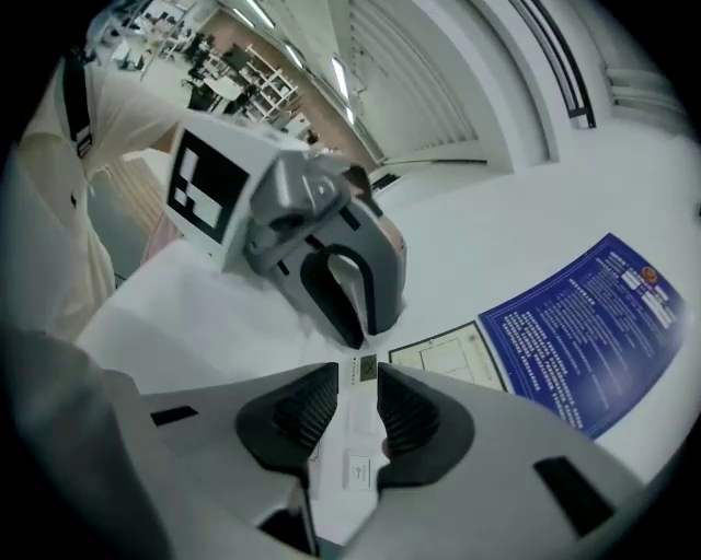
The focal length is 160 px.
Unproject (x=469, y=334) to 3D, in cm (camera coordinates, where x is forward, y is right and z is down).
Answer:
(29.3, 23.3, 10.7)

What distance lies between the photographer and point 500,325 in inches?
10.24

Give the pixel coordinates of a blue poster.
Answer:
[581, 327]

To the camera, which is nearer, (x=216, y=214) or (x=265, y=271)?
(x=216, y=214)

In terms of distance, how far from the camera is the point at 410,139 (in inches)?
85.31

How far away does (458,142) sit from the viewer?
1198mm

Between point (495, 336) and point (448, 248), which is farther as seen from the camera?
point (448, 248)

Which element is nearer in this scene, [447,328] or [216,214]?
[216,214]

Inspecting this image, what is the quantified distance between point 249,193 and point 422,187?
145.0cm

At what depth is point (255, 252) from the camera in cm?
12.1

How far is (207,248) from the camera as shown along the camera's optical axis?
4.06 inches

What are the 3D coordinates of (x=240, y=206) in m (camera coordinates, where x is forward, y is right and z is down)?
(0.086, -0.071, -0.047)

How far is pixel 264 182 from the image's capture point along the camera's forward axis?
0.08 metres

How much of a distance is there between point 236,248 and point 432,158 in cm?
231.1

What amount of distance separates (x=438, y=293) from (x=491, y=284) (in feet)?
0.44

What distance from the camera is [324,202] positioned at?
0.10 m

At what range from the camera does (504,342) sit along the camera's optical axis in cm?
23.4

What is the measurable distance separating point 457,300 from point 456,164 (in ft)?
4.88
